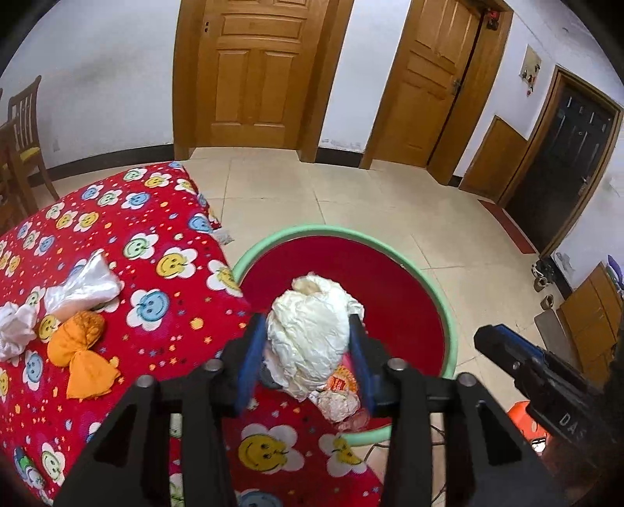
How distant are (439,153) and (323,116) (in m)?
1.276

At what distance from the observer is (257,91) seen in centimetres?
130.9

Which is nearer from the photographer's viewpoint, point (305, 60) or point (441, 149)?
point (305, 60)

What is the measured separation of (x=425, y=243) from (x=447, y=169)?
1171 mm

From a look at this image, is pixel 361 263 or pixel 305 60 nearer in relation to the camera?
pixel 361 263

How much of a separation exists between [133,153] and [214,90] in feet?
2.305

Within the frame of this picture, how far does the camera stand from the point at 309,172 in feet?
4.930

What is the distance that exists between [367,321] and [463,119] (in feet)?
7.134

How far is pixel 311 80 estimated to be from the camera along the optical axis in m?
1.290

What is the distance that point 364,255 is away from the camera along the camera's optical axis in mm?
307

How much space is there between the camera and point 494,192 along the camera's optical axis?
2.113 meters

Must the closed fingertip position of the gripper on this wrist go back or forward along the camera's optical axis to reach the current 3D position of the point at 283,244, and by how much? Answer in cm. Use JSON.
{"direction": "forward", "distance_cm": 14.3}

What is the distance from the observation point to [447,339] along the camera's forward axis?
0.209m

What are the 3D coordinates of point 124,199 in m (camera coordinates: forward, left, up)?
(0.227, 0.230, 0.073)

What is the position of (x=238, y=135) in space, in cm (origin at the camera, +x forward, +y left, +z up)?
(152.1, 51.2, 89.1)

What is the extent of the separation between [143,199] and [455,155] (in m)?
2.312

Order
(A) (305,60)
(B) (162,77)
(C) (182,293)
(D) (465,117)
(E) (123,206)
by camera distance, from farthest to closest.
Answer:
(D) (465,117)
(A) (305,60)
(B) (162,77)
(E) (123,206)
(C) (182,293)

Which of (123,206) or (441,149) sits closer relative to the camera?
(123,206)

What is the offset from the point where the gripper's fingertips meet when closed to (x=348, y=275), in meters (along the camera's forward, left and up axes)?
(0.199, -0.054, 0.011)

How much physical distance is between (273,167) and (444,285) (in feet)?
4.008

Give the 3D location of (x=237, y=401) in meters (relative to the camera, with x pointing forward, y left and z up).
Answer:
(0.065, 0.023, -0.046)

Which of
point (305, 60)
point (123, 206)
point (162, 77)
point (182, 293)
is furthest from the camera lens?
point (305, 60)

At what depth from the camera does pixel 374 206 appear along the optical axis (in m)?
1.377

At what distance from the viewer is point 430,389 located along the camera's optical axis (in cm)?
6.7

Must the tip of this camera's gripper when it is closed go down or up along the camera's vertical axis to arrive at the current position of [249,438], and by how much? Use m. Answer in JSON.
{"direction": "down", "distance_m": 0.074}

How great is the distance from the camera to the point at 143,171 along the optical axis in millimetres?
272

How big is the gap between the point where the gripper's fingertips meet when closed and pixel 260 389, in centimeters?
5.7
